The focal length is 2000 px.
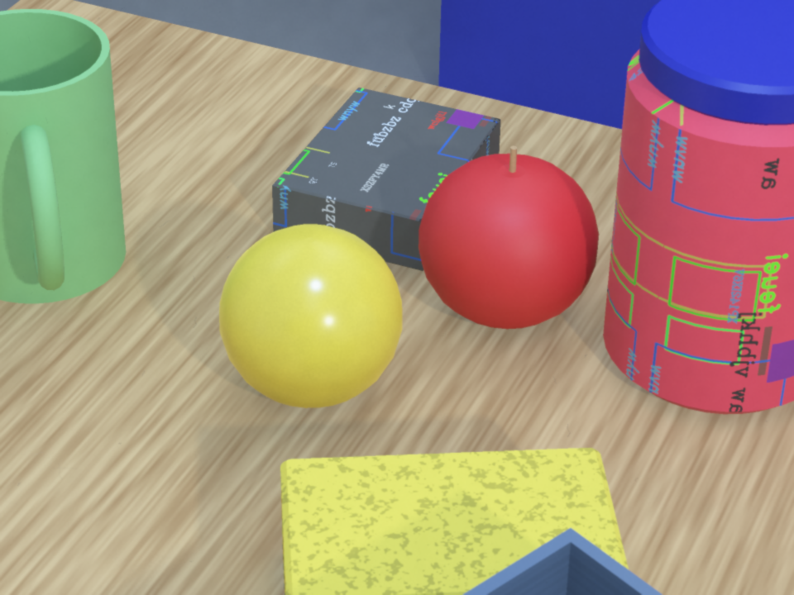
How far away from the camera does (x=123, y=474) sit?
70.4cm

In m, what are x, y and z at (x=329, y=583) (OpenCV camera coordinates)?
(-0.020, 0.087, 0.604)

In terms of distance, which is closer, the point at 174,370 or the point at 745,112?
the point at 745,112

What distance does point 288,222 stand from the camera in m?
0.821

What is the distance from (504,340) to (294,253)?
0.109 meters

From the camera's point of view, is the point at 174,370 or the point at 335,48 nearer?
the point at 174,370

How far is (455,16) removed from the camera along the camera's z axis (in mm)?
2526

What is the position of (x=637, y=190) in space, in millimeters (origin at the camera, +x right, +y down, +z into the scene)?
(84, -38, 701)

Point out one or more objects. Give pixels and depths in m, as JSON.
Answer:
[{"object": "mug", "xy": [57, 159], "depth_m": 0.752}, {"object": "ball", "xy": [310, 316], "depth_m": 0.693}]

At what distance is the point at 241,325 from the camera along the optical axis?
702 mm

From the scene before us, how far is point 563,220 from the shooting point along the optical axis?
2.435 ft

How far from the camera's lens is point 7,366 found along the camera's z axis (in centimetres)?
75.4

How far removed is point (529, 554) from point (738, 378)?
181mm

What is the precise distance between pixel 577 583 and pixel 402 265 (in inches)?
10.18

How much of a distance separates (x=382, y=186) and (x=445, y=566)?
240mm

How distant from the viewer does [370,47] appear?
2.738 metres

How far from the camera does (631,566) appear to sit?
0.670m

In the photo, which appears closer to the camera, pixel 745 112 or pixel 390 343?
pixel 745 112
